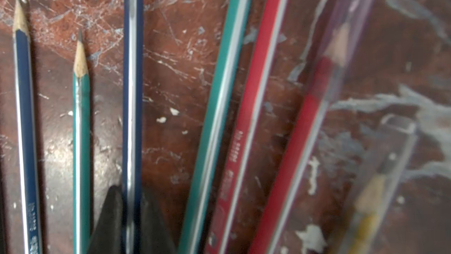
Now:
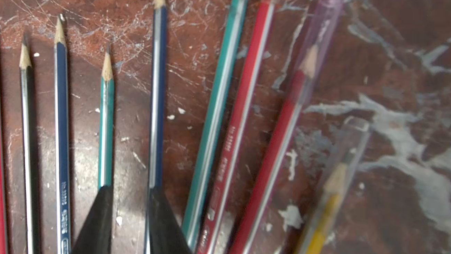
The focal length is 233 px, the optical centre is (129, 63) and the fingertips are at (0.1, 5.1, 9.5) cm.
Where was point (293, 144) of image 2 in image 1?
[315, 150]
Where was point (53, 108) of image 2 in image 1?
[15, 112]
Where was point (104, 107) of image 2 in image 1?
[78, 110]
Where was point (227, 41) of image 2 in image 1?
[232, 21]
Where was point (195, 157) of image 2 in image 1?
[192, 168]
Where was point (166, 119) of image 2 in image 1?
[155, 123]
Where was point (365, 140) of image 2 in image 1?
[410, 144]
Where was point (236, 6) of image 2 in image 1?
out of view
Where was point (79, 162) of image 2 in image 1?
[51, 177]
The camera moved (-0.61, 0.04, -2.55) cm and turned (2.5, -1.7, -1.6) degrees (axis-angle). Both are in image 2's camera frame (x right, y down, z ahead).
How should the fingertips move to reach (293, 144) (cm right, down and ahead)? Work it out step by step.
In image 1: (315, 150)
Lens distortion: small
Corrected for the turn = (315, 150) rotated by (-2.5, 1.7, 1.6) degrees = (327, 170)
Shift in x = 327 - 293 = 34 px
Pixels from centre = 327 - 129 = 198 px
Depth = (focal length * move right - pixels from centre * move ahead) / shift = (233 * (-0.61) - 198 * (-2.55)) / 34 = (-142.13 - (-504.9)) / 34 = 362.77 / 34 = 10.7 cm
Right of the camera ≈ 7.6 cm
Down from the camera ≈ 3.5 cm
From the fingertips = (right, down, depth) - fingertips = (7.6, 3.5, 10.7) - (0.1, 5.1, 9.5) = (7.5, -1.6, 1.2) cm
Between the fingers? no
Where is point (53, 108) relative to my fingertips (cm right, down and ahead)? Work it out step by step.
In image 1: (15, 112)
Lens distortion: small
Corrected for the turn = (15, 112) rotated by (-2.5, 1.7, 1.6) degrees = (21, 119)
Shift in x = 21 - 53 = -32 px
Pixels from centre = 21 - 129 = -108 px
Depth = (focal length * move right - pixels from centre * move ahead) / shift = (233 * (-0.61) - (-108) * (-2.55)) / (-32) = (-142.13 - 275.4) / (-32) = -417.53 / (-32) = 13.0 cm
Right of the camera ≈ -4.2 cm
Down from the camera ≈ 2.3 cm
From the fingertips = (right, down, depth) - fingertips = (-4.2, 2.3, 13.0) - (0.1, 5.1, 9.5) = (-4.3, -2.8, 3.5) cm
Between the fingers? no
